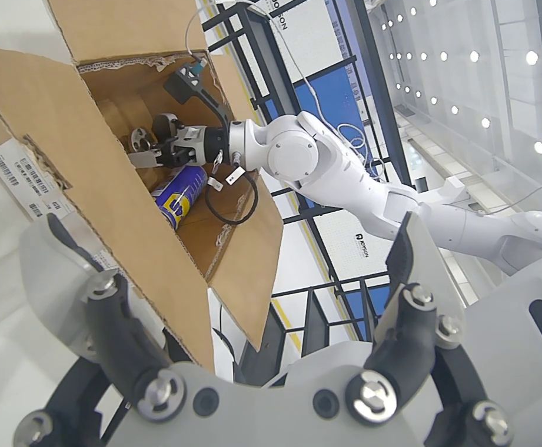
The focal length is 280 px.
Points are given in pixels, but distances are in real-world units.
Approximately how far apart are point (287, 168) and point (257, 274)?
159 millimetres

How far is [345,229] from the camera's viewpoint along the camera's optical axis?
3639 mm

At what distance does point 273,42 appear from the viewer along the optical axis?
1.13 metres

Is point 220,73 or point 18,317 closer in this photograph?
point 18,317

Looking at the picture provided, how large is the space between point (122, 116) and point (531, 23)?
16.946ft

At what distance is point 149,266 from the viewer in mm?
187

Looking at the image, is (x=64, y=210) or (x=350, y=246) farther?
(x=350, y=246)

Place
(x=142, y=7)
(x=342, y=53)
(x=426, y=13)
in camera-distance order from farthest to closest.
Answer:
(x=426, y=13), (x=342, y=53), (x=142, y=7)

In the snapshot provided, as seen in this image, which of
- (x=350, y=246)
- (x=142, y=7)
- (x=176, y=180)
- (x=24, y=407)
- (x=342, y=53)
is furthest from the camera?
(x=350, y=246)

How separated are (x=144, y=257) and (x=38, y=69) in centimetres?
12.5

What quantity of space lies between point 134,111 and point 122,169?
32.3 centimetres

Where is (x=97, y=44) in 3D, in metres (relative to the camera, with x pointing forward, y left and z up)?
(0.220, 0.147, 0.151)

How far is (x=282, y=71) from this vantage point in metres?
1.14

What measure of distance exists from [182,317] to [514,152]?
5832mm

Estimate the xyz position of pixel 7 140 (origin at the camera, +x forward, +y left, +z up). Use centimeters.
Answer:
(23.9, 24.3, 7.6)

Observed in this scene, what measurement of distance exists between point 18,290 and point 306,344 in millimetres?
1486

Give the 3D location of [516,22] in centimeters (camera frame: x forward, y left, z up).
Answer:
(340.4, -333.4, 270.2)

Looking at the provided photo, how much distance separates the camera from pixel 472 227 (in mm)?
535

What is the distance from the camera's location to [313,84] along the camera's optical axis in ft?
9.49

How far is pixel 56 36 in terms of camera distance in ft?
1.18

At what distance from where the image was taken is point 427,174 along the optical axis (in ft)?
18.01

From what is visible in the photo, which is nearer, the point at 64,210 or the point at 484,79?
the point at 64,210

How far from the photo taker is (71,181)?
0.14 meters
